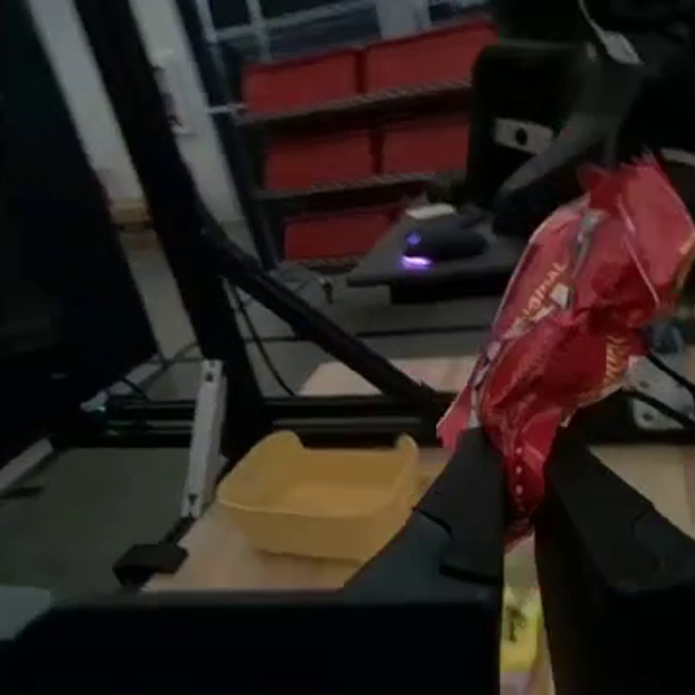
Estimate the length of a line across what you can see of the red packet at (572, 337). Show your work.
True size ≈ 2.4 cm
Edges: (502, 299), (626, 367)
Apparent size = √((626 − 502)² + (367 − 299)²) = 141 px
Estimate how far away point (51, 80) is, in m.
2.838
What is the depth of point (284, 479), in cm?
56.8
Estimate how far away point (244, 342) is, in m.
0.616
